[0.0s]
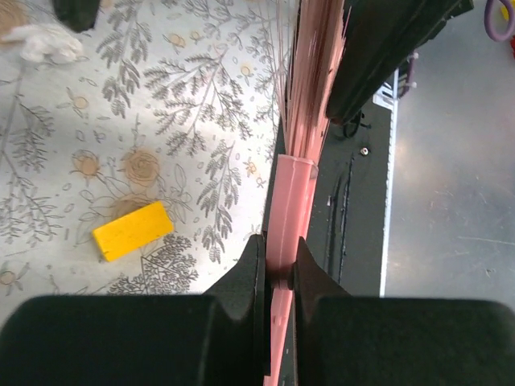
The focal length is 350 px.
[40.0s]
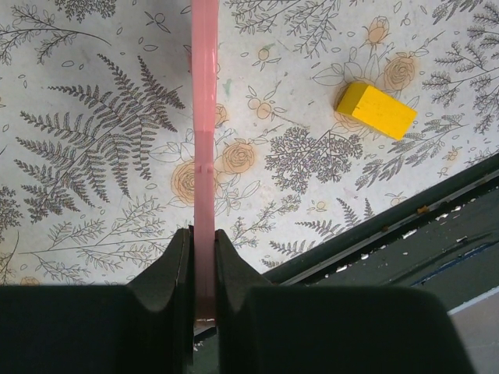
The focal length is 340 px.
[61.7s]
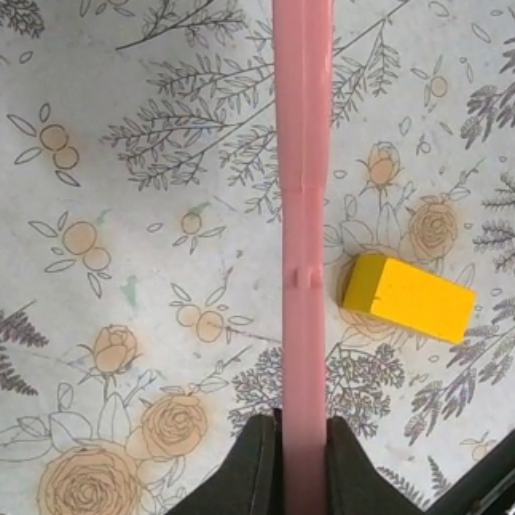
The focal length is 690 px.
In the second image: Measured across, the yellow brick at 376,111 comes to 1 in.
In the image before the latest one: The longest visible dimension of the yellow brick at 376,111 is 2 in.
